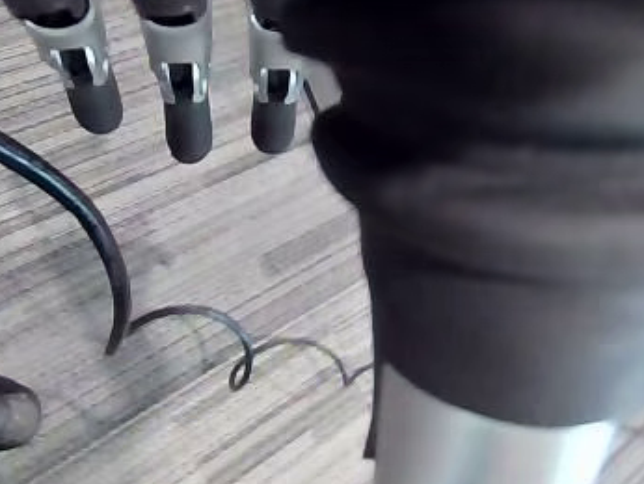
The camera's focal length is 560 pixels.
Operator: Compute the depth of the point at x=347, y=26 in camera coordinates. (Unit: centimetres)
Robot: 5.9 cm
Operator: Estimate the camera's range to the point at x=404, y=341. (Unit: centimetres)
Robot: 8.1 cm
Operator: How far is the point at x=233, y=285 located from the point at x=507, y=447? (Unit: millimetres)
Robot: 564 mm
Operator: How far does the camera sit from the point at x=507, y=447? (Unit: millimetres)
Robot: 82 mm
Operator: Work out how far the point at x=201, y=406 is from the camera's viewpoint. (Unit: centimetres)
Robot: 61.2 cm
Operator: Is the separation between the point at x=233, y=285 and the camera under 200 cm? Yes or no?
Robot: Yes
